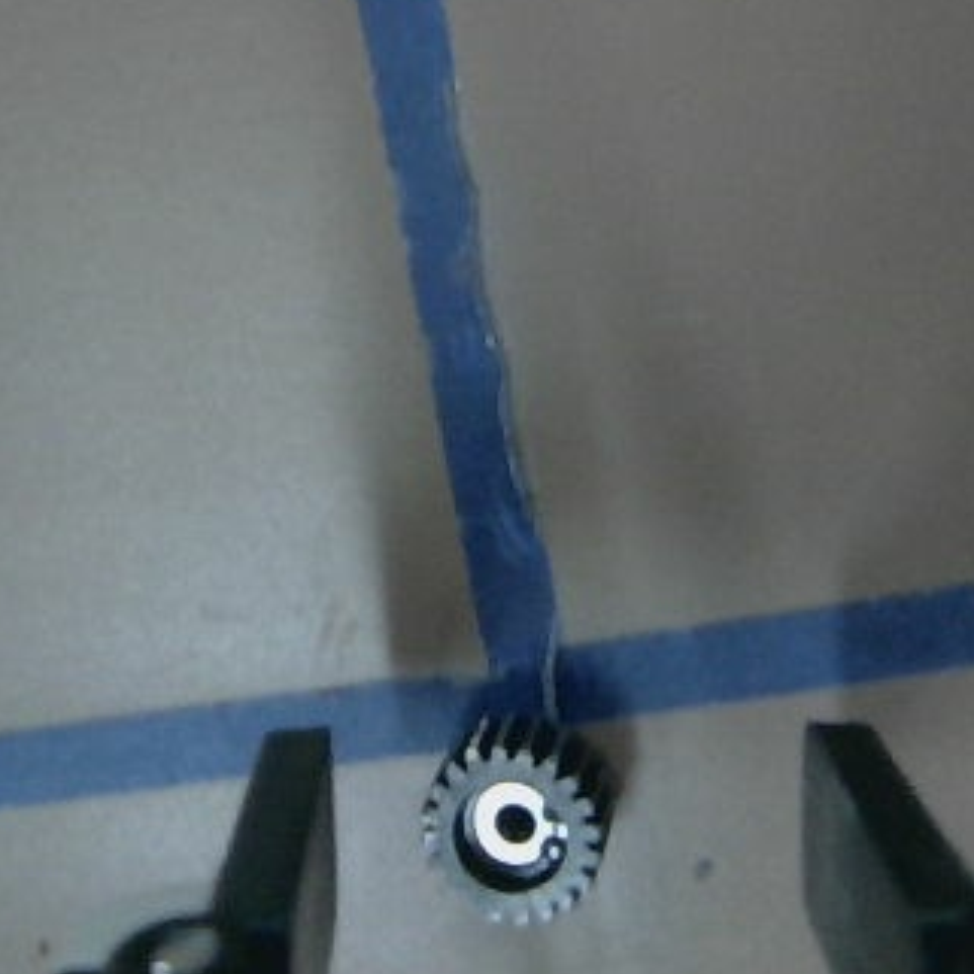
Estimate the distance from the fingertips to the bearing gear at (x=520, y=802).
Something like 0.009 m.
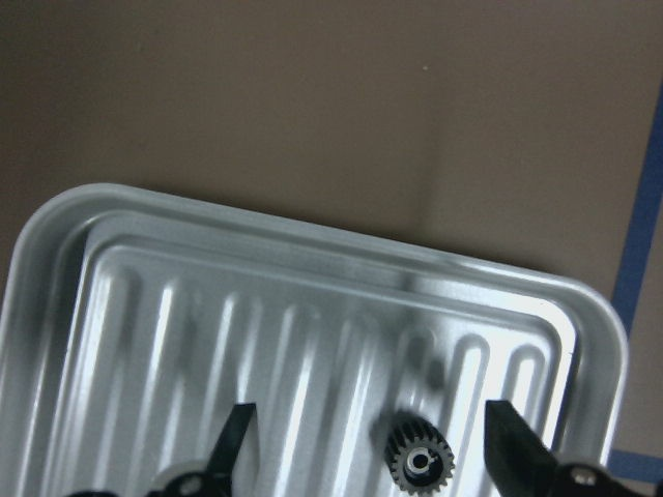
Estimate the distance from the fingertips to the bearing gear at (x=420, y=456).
Something like 0.020 m.
